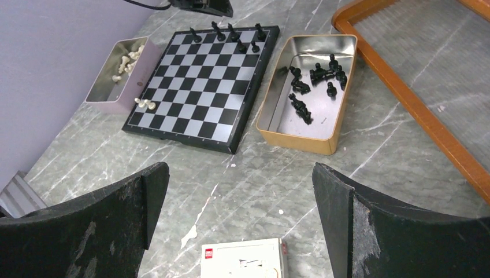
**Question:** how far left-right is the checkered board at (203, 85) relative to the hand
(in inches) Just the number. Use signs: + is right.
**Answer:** -3.5

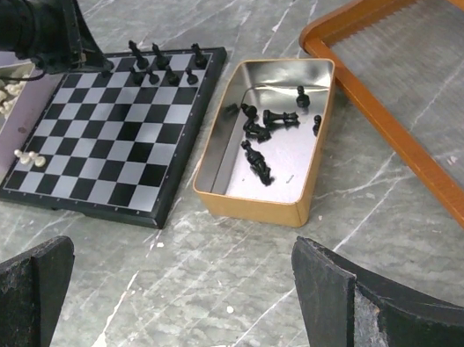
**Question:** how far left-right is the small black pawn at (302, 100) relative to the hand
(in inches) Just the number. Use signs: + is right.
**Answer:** 5.2

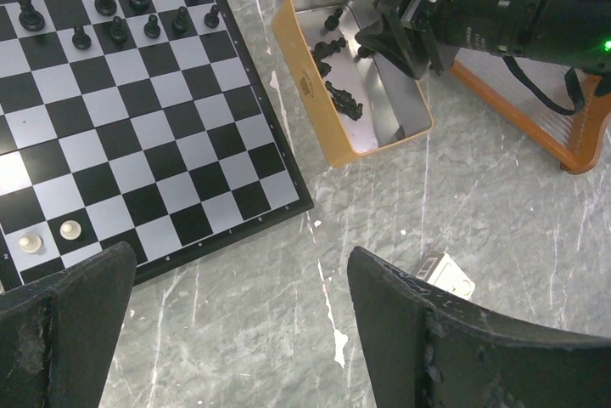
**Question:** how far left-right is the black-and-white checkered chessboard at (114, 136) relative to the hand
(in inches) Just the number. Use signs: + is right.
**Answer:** -4.8

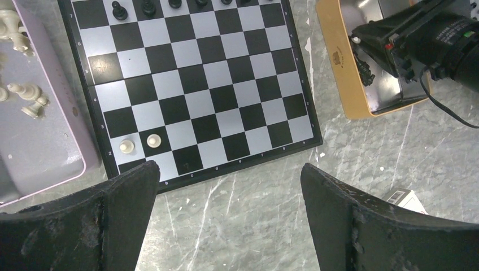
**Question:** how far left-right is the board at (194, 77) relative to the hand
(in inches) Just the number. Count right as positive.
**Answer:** -2.0

